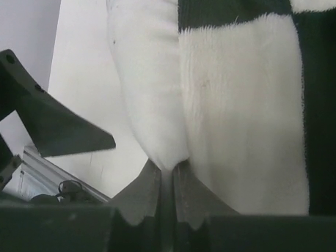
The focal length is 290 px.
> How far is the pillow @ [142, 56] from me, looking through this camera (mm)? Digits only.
140
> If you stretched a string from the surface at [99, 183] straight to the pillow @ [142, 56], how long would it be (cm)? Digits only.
51.6
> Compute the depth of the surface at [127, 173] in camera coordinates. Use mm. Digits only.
565
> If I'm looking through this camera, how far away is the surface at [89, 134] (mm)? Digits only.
249
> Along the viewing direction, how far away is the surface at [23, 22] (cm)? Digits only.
71.2
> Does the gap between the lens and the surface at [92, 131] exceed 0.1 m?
yes
